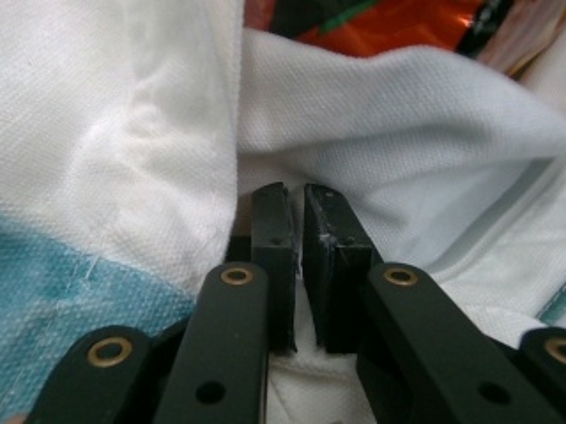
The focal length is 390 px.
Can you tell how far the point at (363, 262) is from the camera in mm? About 77 mm.
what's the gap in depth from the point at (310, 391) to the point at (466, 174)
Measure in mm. The point at (466, 174) is 26 mm farther back.
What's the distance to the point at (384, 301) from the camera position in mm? About 66 mm from the camera.
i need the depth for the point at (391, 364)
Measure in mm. Somewhere near 67 mm.
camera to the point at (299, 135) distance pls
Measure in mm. 107 mm.
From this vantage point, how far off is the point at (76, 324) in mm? It's about 78 mm away.
